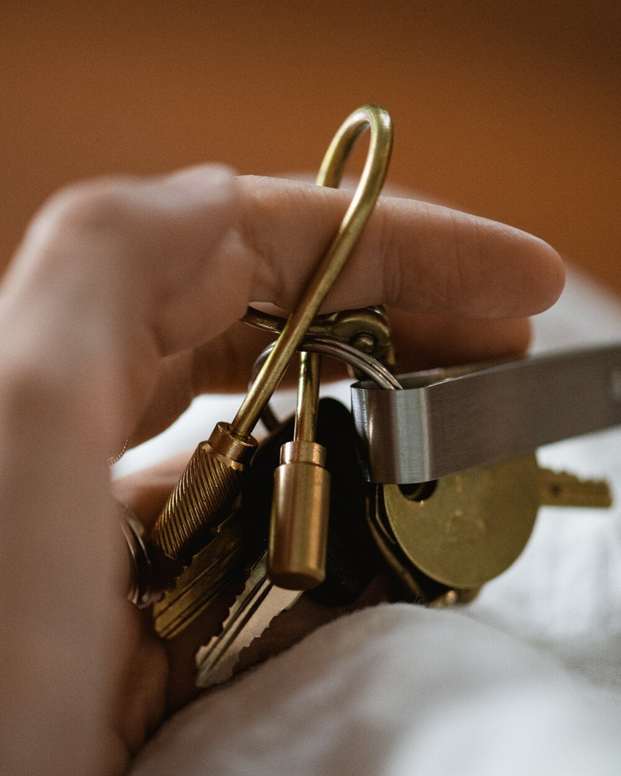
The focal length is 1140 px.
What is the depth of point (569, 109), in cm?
18.7
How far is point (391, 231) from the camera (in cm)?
17.3
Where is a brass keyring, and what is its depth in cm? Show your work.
Position in the image: (333, 251)
Edges: (247, 435), (382, 109)
Size in pixels = √((382 - 247)² + (435 - 109)²) = 353 px
True size ≈ 5.1 cm
Distance = focal length · true size / size in pixels = 1140 · 5.1 / 353 = 16.5 cm
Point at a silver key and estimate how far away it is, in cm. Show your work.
Position in the image: (242, 624)
Edges: (199, 685), (272, 583)
Size in pixels = √((272 - 199)² + (685 - 583)²) = 125 px
True size ≈ 1.8 cm
Distance = focal length · true size / size in pixels = 1140 · 1.8 / 125 = 16.4 cm
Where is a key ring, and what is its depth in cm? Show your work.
Position in the image: (338, 356)
Edges: (250, 378), (379, 362)
Size in pixels = √((379 - 250)² + (378 - 362)²) = 130 px
True size ≈ 1.9 cm
Distance = focal length · true size / size in pixels = 1140 · 1.9 / 130 = 16.7 cm
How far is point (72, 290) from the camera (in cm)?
14.2
